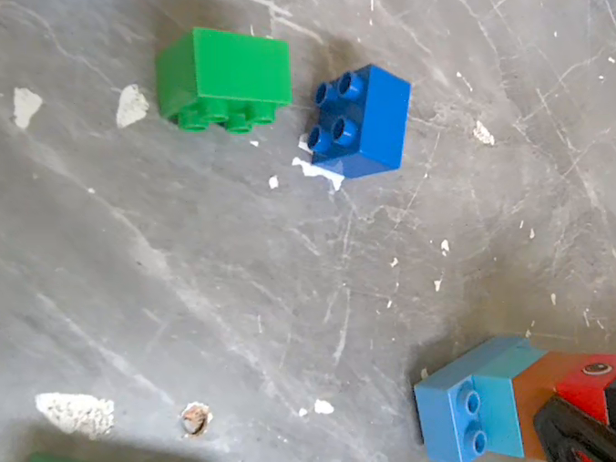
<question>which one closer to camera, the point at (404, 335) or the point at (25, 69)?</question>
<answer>The point at (25, 69)</answer>
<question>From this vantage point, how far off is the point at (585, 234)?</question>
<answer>13.2 in</answer>
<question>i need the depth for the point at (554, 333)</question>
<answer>12.4 in</answer>
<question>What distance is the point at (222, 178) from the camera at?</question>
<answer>8.6 in</answer>
